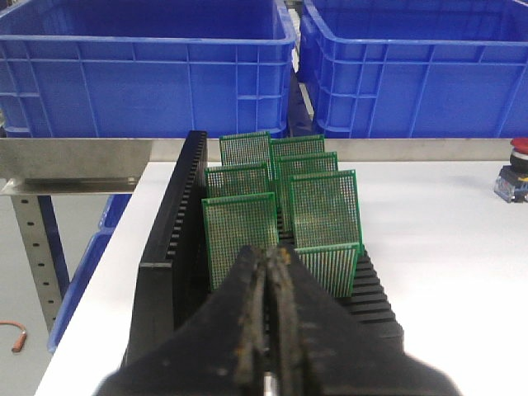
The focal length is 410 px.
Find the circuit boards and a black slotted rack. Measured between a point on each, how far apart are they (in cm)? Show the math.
Circuit boards: pixel (240, 235), depth ≈ 32.9 cm
Black slotted rack: pixel (169, 239), depth ≈ 26.8 cm
Gap across the image ≈ 4.3 cm
Depth gap = 32.9 − 26.8 = 6.1 cm
Total distance = √(gap across the image² + depth gap²) = √(4.3² + 6.1²) = 7.5 cm
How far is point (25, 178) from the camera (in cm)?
58.9
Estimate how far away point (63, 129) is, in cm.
55.9
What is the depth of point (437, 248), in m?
0.428
